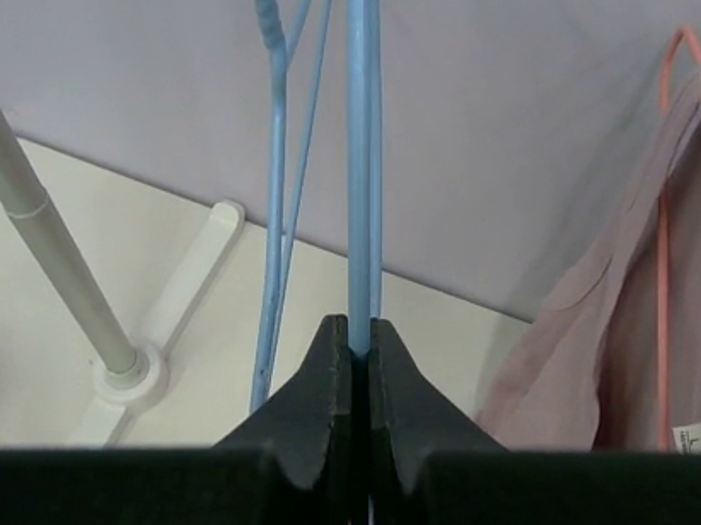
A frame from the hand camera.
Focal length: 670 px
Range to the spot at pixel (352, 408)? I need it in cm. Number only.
9.5
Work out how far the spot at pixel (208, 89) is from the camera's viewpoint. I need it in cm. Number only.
52.5
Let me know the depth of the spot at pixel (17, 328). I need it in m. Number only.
0.600
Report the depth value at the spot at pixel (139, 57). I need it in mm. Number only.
527
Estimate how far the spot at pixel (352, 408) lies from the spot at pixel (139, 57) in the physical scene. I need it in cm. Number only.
49.8
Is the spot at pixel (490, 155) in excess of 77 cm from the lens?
no
